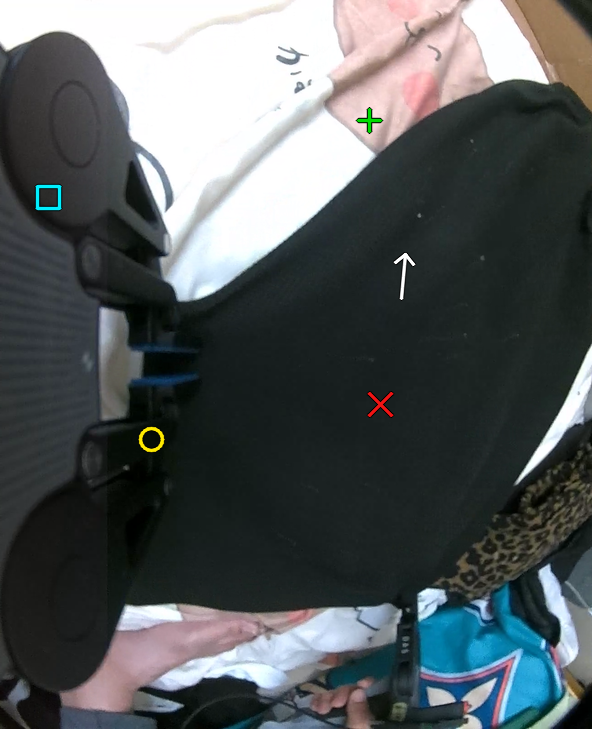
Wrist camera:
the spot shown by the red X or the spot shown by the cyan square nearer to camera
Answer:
the spot shown by the cyan square
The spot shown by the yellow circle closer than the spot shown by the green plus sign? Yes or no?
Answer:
yes
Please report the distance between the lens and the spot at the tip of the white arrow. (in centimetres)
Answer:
18.4 centimetres
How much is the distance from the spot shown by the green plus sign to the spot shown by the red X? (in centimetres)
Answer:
19.1 centimetres
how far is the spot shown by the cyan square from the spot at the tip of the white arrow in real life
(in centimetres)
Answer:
18.9 centimetres
